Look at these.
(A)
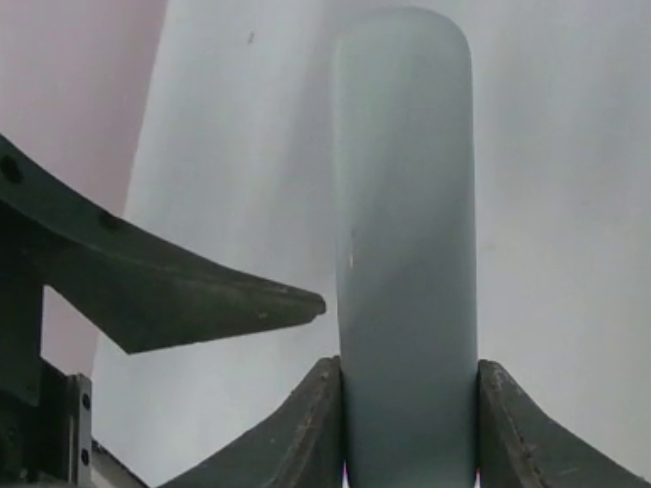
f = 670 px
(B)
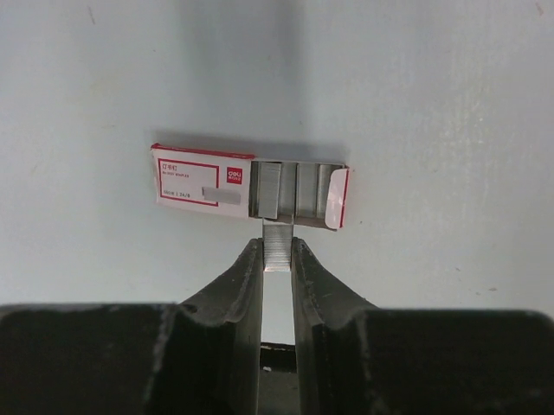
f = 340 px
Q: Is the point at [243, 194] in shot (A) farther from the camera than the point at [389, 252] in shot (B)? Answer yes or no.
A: Yes.
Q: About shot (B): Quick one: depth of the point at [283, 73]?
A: Approx. 19.3 cm.
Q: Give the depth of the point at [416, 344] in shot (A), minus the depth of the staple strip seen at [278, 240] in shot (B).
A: -2.1 cm.
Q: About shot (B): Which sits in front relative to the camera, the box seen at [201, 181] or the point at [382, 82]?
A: The point at [382, 82].
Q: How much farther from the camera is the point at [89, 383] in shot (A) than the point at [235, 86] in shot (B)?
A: 4.4 cm.
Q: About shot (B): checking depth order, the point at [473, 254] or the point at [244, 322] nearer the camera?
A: The point at [244, 322].
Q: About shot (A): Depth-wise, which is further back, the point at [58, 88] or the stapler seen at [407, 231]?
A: The point at [58, 88].
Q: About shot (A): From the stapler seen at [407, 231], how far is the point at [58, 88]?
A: Approx. 45.8 cm.
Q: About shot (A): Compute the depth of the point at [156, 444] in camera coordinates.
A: Approx. 49.9 cm.
